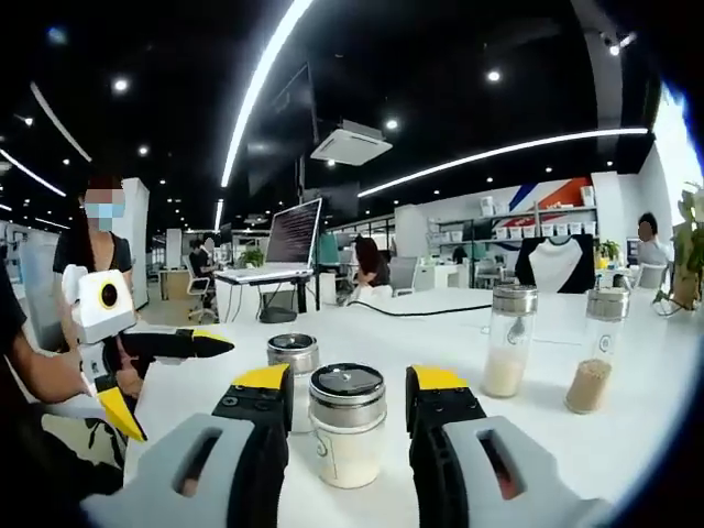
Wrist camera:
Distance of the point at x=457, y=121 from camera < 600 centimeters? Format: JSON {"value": true}
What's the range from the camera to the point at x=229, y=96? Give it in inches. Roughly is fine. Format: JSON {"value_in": 81}
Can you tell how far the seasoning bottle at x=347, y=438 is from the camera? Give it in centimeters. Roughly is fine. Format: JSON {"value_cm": 10}
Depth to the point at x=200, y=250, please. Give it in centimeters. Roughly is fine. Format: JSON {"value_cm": 315}
